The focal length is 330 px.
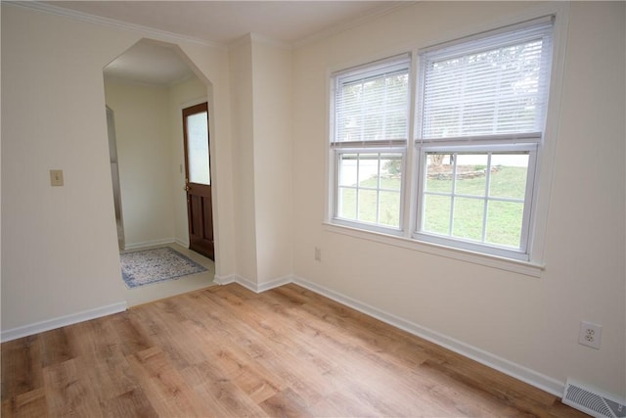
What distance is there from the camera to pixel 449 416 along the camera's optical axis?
1.71 metres

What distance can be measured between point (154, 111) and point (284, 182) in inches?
109

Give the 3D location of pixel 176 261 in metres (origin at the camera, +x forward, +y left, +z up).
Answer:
(4.29, 1.76, -0.68)

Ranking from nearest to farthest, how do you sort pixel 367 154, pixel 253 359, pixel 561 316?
pixel 561 316 < pixel 253 359 < pixel 367 154

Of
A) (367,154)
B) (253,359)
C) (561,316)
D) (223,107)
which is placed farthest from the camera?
(223,107)

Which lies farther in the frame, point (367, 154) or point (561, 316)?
point (367, 154)

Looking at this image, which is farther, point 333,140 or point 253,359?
point 333,140

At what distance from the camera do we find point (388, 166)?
2639 millimetres

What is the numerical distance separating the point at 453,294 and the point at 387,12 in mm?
2067

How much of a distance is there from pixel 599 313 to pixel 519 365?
0.54m

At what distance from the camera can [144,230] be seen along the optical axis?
16.5 feet

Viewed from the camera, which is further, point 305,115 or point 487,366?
point 305,115

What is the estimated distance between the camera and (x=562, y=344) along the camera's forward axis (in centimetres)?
183

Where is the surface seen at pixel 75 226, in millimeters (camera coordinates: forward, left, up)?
(2617, 1871, -139)

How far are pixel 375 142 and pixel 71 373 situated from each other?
8.49ft

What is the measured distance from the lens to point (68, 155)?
2535mm

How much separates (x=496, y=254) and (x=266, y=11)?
91.9 inches

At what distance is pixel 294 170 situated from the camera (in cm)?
341

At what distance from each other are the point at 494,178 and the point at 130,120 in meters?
4.64

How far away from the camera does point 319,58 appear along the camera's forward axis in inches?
118

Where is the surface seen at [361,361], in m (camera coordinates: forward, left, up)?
(2.17, -0.32, -1.00)

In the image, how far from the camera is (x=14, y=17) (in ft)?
7.41

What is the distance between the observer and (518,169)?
6.38 feet
